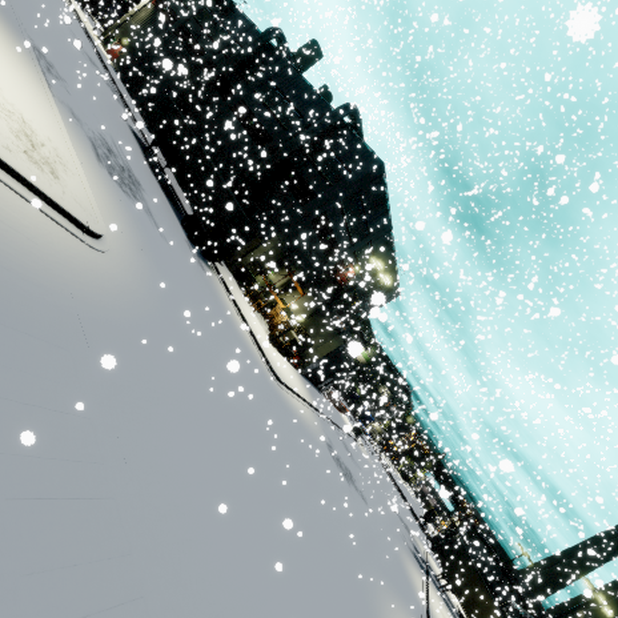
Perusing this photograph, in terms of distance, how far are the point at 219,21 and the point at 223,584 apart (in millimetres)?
55435

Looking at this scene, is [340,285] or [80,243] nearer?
[80,243]

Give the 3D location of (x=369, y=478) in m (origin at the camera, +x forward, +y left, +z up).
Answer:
(43.62, -6.13, -17.69)

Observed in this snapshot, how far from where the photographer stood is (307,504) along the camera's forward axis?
15734 millimetres

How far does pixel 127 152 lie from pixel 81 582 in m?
25.8

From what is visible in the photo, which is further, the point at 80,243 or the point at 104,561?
the point at 80,243

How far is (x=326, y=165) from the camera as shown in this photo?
122 feet

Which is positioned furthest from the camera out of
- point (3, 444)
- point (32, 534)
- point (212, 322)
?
point (212, 322)

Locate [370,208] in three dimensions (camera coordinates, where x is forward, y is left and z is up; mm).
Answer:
(39608, -5276, 8769)

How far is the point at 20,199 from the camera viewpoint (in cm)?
903

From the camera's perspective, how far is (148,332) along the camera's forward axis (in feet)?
37.0

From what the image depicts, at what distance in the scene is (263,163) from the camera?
36397 mm

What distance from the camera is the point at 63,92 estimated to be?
19238mm

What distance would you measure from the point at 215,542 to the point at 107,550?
312 centimetres

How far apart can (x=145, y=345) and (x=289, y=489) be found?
779 cm

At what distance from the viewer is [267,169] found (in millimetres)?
36640

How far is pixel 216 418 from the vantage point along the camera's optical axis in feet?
39.8

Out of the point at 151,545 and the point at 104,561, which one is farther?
the point at 151,545

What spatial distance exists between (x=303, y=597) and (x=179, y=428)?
539cm

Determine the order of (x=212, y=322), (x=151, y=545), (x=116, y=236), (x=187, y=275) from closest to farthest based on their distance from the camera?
1. (x=151, y=545)
2. (x=116, y=236)
3. (x=212, y=322)
4. (x=187, y=275)

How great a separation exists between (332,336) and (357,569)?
23981 millimetres

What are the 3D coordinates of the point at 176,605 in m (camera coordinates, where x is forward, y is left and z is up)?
(5.80, 1.97, -4.39)

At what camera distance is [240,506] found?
32.7 ft
